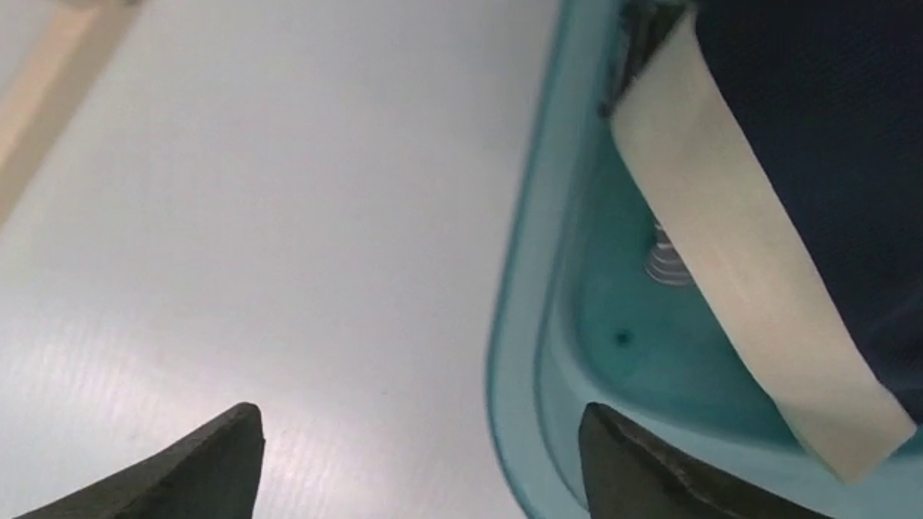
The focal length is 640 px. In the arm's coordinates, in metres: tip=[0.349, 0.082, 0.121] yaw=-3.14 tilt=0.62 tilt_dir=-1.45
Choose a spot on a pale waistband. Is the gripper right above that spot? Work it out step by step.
Pale waistband: at (761, 255)
Going straight down, the gripper lands at: (445, 308)
Error right in the image ≈ 0.103 m
Error up in the image ≈ 0.028 m
Image right, in the arm's axes = (cos(yaw), sin(yaw)) = (cos(-3.14), sin(-3.14)) = (-1.000, -0.002)
Image up, in the arm's axes = (-sin(yaw), cos(yaw)) = (0.002, -1.000)
Move = error right × image right + error up × image up = 0.103 × (-1.000, -0.002) + 0.028 × (0.002, -1.000) = (-0.103, -0.028) m
New position = tip + move = (0.349, 0.082) + (-0.103, -0.028) = (0.246, 0.054) m
Length of the move = √((-0.103)² + (-0.028)²) = 0.107 m
Lined up (within 0.02 m)? 0.107 ≥ 0.02, so no
